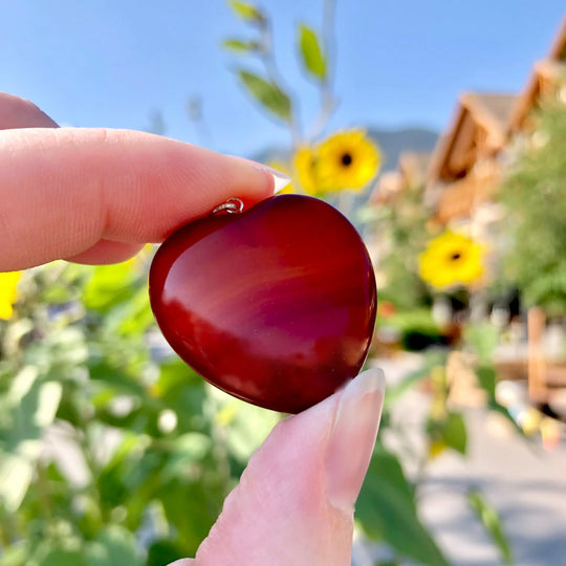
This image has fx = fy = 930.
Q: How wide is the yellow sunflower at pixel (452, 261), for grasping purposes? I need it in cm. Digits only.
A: 7.8
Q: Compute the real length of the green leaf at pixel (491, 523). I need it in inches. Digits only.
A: 3.4
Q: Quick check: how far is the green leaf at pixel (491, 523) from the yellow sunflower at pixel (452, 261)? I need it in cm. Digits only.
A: 31.4
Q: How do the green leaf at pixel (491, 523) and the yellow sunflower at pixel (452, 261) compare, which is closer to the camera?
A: green leaf
